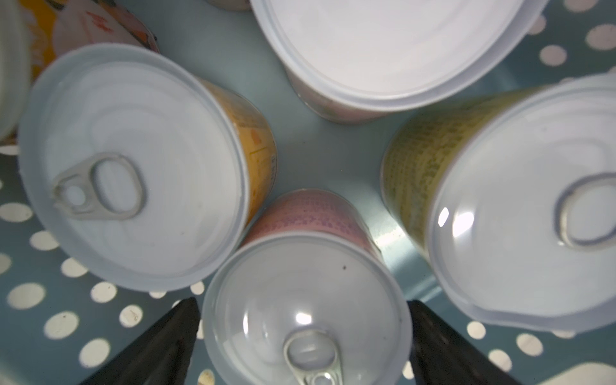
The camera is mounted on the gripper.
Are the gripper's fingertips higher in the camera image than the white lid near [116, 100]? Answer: no
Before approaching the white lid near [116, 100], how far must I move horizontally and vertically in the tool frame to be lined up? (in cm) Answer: left by 5.6; up by 8.1
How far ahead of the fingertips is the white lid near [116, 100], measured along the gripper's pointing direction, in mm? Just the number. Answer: 7
